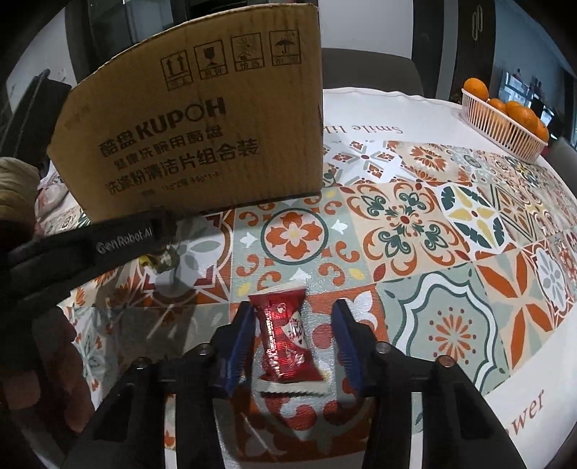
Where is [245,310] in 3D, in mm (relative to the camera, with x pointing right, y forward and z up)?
(-24, 110, -32)

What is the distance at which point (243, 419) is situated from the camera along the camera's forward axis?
9.1 cm

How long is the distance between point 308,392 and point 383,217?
138mm

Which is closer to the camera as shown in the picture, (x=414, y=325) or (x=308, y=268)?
(x=414, y=325)

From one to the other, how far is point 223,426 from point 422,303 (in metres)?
0.139

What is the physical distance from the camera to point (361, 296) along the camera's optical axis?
0.130 m

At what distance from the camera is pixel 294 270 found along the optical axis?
0.476 feet

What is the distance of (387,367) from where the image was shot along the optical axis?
0.065 m

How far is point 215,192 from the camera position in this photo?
0.164 m

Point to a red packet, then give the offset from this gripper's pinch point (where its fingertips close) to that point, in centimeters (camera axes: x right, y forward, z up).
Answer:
[283, 336], offset (-0.5, -2.7, -0.6)

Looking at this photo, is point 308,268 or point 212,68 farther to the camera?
point 308,268

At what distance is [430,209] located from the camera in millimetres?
168

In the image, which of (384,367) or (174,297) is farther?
(174,297)

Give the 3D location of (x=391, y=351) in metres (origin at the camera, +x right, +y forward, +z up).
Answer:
(0.038, 0.073, -0.040)

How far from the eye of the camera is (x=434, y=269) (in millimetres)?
135

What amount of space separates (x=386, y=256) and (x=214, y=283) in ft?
0.392

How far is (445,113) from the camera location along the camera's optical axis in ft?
1.169

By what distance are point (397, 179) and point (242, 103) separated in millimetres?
159
